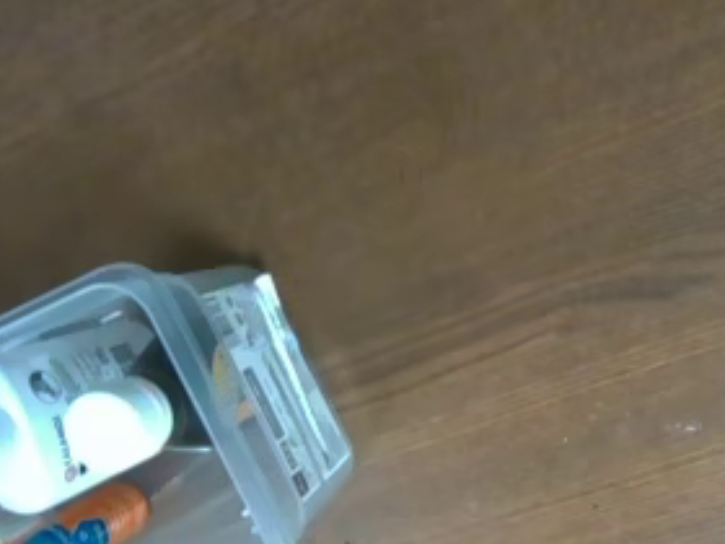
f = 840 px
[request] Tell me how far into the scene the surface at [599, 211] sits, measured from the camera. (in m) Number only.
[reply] 0.348
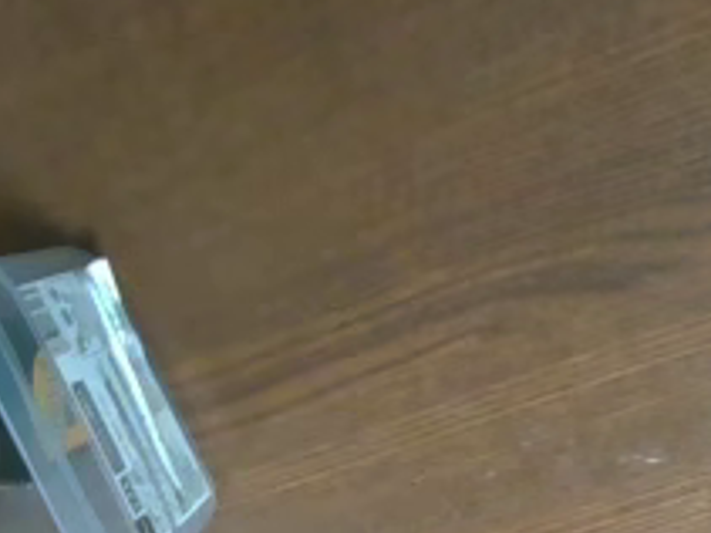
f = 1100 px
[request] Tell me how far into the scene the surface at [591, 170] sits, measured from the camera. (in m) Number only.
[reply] 0.353
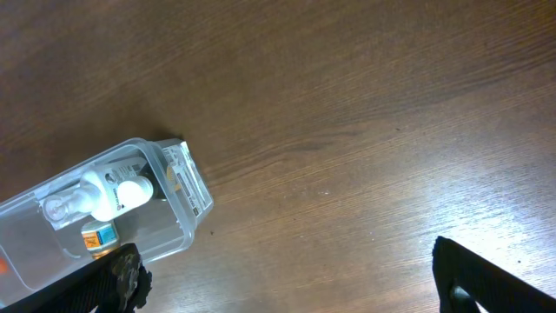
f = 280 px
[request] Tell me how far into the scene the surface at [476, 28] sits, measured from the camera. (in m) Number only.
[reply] 0.308
